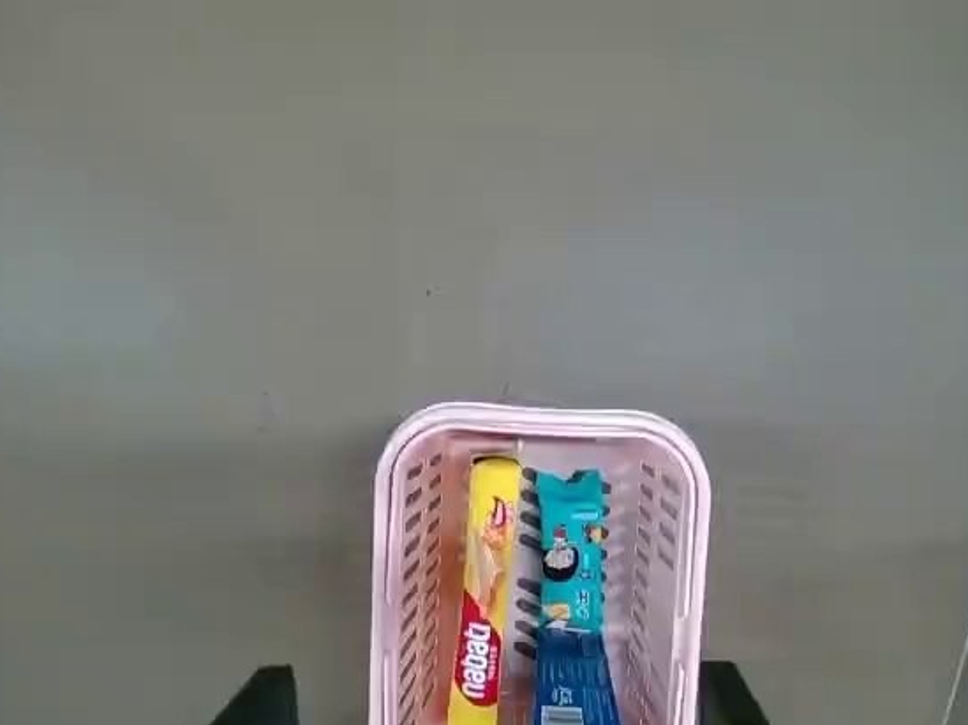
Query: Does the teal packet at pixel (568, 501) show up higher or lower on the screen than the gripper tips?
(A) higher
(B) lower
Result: A
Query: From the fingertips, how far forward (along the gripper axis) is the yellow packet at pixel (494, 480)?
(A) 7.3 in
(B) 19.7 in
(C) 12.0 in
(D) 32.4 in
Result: C
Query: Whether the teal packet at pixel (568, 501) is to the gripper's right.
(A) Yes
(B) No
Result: A
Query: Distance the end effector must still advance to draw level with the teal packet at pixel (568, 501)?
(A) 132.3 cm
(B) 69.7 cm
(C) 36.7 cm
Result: C
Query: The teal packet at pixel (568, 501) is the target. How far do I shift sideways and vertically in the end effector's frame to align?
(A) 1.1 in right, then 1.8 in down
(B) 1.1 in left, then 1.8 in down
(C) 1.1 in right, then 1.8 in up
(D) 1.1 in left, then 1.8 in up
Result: A
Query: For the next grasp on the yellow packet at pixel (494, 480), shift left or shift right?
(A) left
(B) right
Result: A
